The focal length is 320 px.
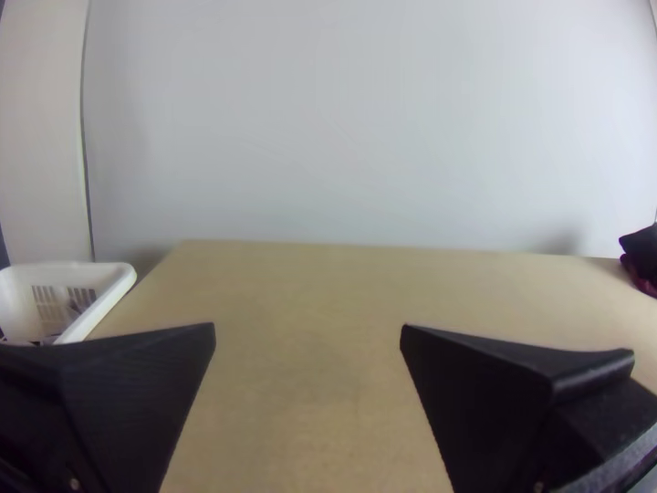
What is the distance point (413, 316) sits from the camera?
360 mm

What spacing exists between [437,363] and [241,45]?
2.179 ft

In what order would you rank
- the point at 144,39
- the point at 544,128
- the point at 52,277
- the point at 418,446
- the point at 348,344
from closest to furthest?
the point at 418,446, the point at 348,344, the point at 52,277, the point at 144,39, the point at 544,128

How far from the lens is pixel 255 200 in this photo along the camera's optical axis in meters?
0.663

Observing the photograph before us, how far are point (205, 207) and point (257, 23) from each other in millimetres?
423

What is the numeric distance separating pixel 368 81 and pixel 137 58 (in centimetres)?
51.9

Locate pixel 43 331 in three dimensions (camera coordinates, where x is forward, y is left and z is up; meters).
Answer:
(0.431, 0.584, -0.175)

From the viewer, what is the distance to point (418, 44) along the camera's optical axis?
1.759 feet

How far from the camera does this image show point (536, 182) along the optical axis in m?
0.650

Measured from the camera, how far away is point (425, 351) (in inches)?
3.52

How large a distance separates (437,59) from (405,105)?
13.1 cm

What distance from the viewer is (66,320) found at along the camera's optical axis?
433 mm

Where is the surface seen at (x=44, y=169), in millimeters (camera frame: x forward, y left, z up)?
(609, 812, 231)

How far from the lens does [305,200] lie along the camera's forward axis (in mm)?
664

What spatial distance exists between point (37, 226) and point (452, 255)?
114.6 cm

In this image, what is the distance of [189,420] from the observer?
0.200 m

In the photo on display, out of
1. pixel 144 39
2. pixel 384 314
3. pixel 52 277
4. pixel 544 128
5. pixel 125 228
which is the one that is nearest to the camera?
pixel 384 314

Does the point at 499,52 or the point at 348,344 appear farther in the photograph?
the point at 499,52

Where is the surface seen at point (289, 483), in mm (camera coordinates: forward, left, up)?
(162, 22, -155)

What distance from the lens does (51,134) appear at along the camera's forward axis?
575mm

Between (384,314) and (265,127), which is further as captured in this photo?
(265,127)

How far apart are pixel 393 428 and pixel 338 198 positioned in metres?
0.515
